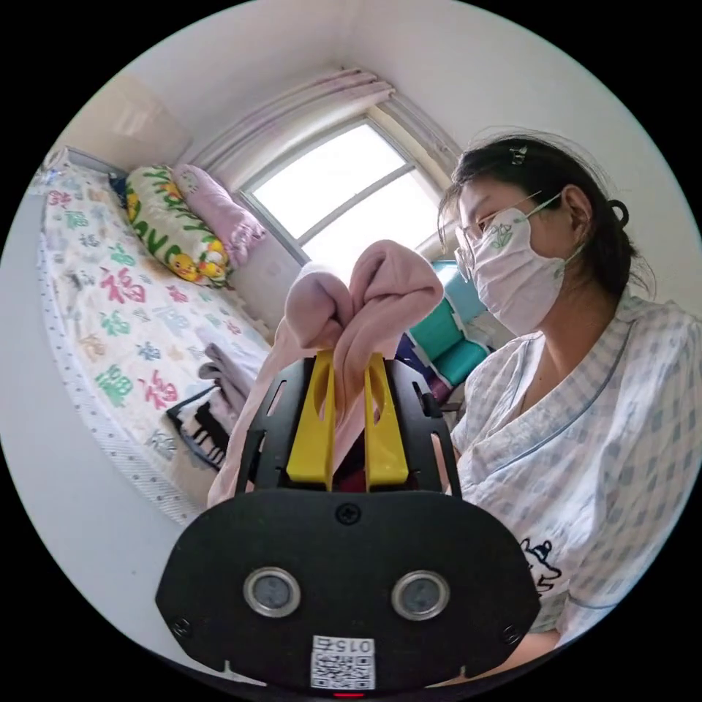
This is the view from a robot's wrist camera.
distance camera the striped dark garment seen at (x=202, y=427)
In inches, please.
~17.6in

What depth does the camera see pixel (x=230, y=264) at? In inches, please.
~53.9in

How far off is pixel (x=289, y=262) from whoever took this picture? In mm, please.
~1585mm

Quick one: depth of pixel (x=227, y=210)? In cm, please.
~96.4cm

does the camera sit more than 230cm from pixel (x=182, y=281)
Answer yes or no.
no

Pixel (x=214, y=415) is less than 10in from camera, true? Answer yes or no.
no

